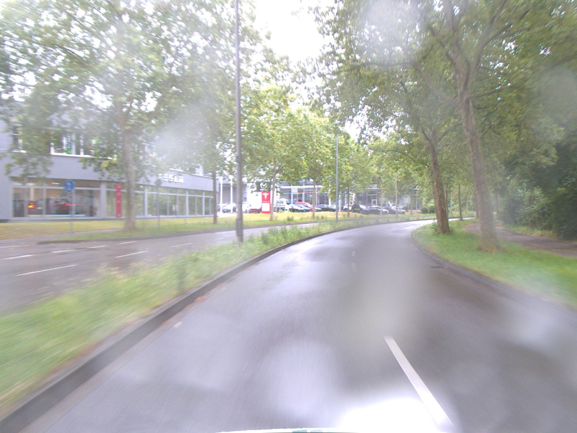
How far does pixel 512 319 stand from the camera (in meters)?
8.61

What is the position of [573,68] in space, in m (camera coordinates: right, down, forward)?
(9.26, -4.57, 18.60)

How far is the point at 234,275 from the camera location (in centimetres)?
1369

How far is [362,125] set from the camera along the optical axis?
38.7 m

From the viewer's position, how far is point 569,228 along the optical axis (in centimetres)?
3082

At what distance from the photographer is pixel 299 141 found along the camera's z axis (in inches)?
2421

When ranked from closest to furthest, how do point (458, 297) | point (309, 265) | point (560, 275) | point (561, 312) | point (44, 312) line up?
point (44, 312)
point (561, 312)
point (458, 297)
point (560, 275)
point (309, 265)

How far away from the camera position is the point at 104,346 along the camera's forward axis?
5.78 metres

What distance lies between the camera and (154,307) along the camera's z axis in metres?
7.88

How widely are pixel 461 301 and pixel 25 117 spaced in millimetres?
32440

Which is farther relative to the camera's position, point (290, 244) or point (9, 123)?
point (9, 123)

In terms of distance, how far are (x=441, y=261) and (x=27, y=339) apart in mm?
16120

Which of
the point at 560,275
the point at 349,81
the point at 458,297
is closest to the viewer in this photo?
the point at 458,297

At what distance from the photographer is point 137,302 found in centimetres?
793

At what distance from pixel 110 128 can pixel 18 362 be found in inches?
1395

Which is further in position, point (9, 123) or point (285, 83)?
point (9, 123)

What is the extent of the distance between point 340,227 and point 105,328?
143 ft

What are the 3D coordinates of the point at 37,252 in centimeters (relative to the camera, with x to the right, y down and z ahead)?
(-846, 115, 1995)

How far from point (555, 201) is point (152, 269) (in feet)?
92.9

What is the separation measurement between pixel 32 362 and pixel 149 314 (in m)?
2.94

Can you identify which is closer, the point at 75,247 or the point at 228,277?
the point at 228,277

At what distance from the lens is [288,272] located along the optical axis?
14.7 m

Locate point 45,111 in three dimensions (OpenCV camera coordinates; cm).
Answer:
(-1249, -514, 3036)
